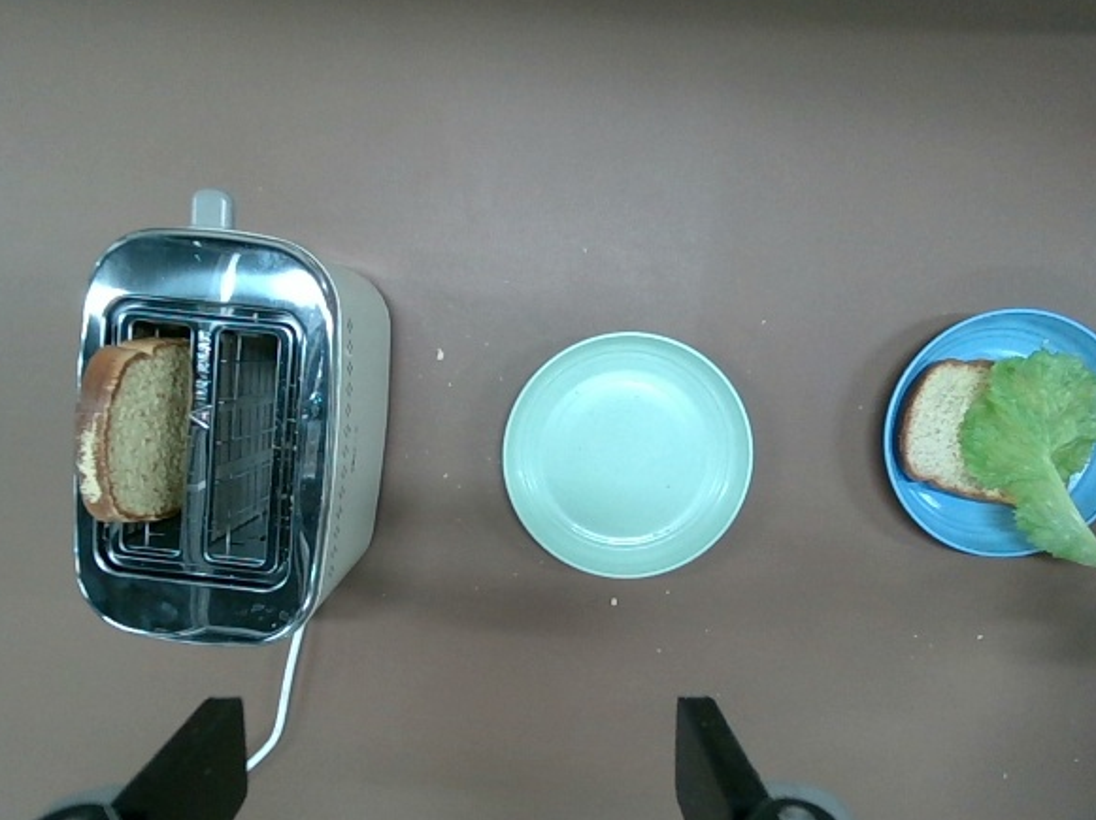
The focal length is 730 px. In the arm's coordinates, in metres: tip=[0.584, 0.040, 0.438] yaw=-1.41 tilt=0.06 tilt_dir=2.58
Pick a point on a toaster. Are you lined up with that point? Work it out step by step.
Toaster: at (344, 447)
Going straight down, the gripper lands at: (519, 441)
Offset right in the image ≈ -0.106 m
Offset up in the image ≈ 0.017 m
Image right, in the arm's axes = (cos(yaw), sin(yaw)) = (cos(-1.41), sin(-1.41)) = (0.160, -0.987)
Image up, in the arm's axes = (-sin(yaw), cos(yaw)) = (0.987, 0.160)
Move = offset right × image right + offset up × image up = -0.106 × (0.160, -0.987) + 0.017 × (0.987, 0.160) = (0.000, 0.107) m
Target = tip + move = (0.584, 0.040) + (0.000, 0.107) = (0.584, 0.147) m
Distance to move = √(0.000² + 0.107²) = 0.107 m
Lined up (within 0.02 m)? 0.107 ≥ 0.02, so no
